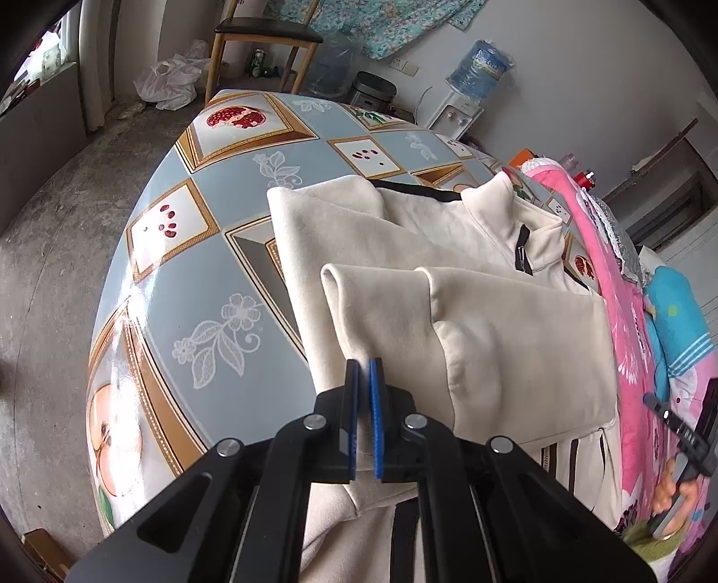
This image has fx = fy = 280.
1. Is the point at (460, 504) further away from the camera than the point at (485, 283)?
no
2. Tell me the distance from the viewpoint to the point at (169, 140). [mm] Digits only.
699
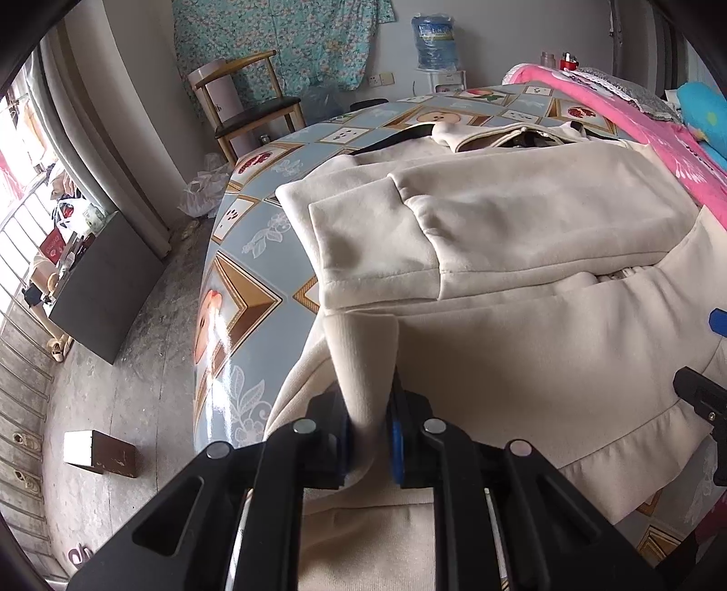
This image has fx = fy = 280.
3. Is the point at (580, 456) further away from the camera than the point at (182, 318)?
no
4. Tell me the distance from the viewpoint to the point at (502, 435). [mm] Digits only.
99
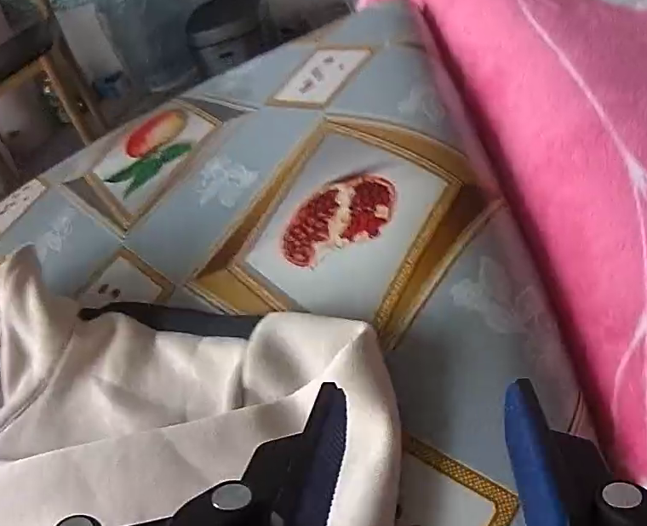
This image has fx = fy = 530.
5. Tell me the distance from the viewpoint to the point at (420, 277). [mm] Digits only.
217
